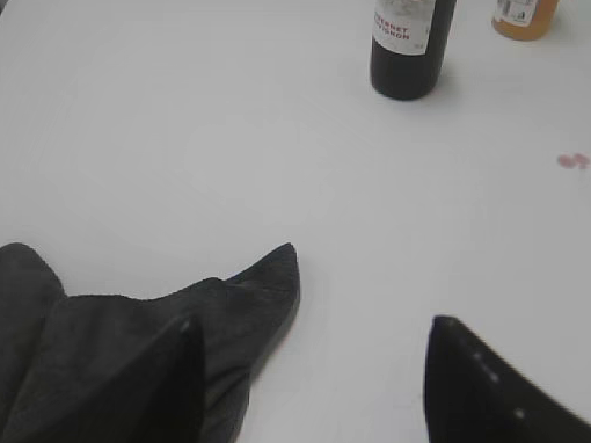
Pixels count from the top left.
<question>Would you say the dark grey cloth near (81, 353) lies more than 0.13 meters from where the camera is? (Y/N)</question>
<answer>Y</answer>
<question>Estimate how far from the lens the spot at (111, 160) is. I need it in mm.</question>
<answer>Approximately 428 millimeters</answer>
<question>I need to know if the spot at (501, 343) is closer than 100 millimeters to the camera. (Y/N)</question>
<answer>N</answer>
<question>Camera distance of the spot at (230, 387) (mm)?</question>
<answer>Approximately 304 millimeters</answer>
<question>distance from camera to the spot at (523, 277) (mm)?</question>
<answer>Approximately 354 millimeters</answer>
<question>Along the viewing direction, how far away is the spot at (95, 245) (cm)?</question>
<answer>Approximately 38.1 centimeters</answer>
